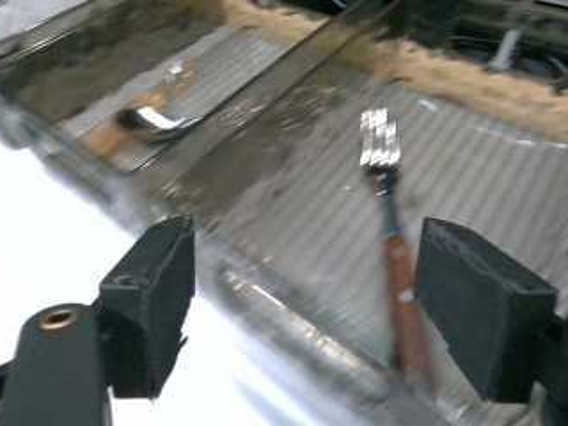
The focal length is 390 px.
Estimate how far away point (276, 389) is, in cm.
18.8
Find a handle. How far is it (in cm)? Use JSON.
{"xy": [412, 361], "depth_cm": 18.5}
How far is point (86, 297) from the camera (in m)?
0.23
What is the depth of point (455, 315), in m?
0.08
